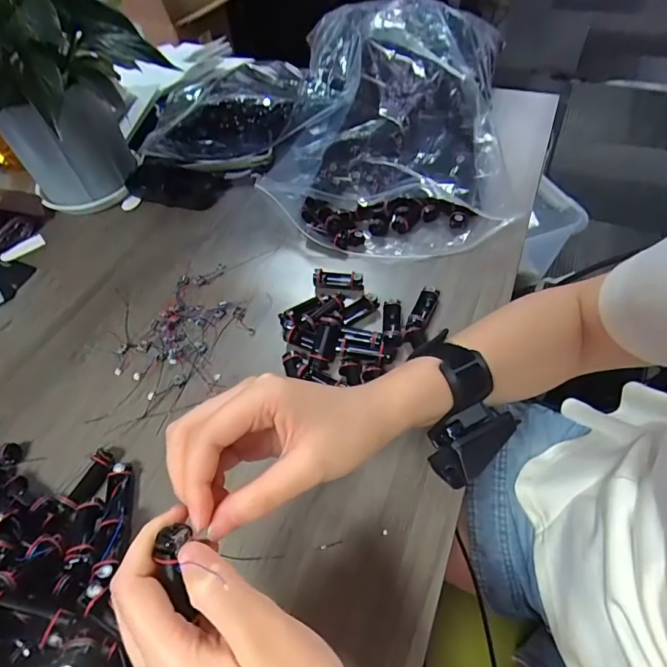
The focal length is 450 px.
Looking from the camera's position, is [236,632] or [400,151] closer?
[236,632]

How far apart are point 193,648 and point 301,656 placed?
0.142 ft

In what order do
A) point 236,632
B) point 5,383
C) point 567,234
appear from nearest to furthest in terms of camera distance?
point 236,632 → point 5,383 → point 567,234

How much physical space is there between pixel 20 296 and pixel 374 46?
47.7cm

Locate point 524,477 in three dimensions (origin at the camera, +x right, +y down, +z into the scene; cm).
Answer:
(18.7, 14.2, 44.1)

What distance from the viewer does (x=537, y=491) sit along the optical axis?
426 millimetres

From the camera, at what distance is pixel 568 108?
1825mm

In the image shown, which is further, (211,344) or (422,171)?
(422,171)

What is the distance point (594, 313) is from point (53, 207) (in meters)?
0.604

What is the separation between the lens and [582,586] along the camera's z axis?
13.87 inches

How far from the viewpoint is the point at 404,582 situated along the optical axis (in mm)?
302

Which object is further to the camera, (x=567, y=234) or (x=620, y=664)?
(x=567, y=234)

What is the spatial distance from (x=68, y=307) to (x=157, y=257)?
0.106m

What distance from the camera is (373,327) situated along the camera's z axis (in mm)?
424

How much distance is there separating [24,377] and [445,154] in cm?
48.4

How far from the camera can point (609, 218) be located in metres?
1.421

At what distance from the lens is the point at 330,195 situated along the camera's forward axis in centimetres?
51.0

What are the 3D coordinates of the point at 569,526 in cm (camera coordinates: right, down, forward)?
(20.6, 16.8, 39.2)

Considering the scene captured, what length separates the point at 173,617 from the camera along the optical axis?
0.611 ft

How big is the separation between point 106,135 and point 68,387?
0.293 m

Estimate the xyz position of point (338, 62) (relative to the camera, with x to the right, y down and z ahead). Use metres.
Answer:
(0.006, -0.330, 0.548)

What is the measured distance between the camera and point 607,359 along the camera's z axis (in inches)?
13.46

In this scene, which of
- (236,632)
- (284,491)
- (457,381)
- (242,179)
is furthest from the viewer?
(242,179)
